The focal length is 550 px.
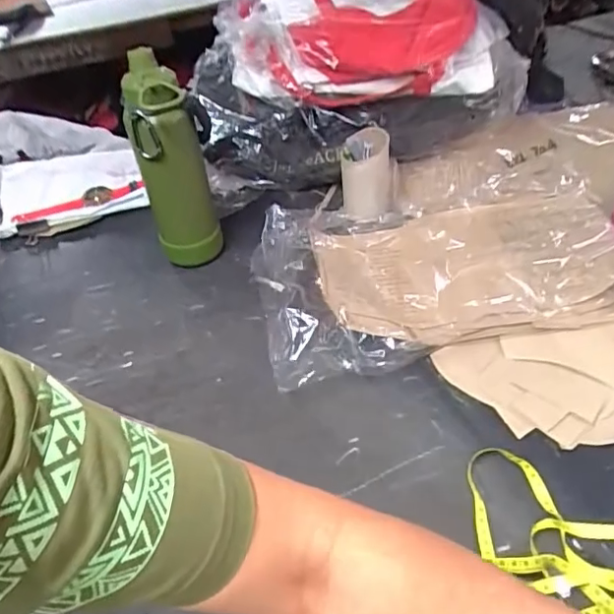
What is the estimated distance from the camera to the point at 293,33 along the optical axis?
1100 mm

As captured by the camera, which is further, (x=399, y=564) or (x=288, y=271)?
(x=288, y=271)

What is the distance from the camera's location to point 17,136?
1.564 m

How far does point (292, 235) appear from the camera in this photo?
848mm

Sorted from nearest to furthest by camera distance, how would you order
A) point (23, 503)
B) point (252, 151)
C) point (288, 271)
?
point (23, 503) → point (288, 271) → point (252, 151)

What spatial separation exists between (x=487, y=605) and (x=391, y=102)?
32.47 inches

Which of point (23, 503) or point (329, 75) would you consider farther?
point (329, 75)

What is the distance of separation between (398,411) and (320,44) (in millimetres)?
704

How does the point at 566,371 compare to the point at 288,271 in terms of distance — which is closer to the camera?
the point at 566,371

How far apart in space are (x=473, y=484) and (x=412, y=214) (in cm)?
48.3

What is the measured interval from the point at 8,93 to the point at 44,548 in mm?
2451

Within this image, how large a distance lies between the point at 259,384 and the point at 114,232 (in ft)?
1.639

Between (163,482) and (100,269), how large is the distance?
28.87 inches

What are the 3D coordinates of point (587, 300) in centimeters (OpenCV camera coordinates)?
(36.9, -0.8, 72.0)

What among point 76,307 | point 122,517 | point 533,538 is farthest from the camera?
point 76,307

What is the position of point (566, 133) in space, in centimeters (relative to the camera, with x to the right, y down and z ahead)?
(47.1, -31.5, 99.7)

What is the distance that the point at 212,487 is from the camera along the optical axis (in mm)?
285

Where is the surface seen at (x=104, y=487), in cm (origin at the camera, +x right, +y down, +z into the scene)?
(-8.8, 7.9, 23.9)

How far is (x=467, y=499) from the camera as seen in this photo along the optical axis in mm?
539

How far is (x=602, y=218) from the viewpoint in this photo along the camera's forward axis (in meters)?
0.808

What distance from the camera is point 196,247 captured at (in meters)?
0.862

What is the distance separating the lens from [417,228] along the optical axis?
0.895 metres

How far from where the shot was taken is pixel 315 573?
0.301m
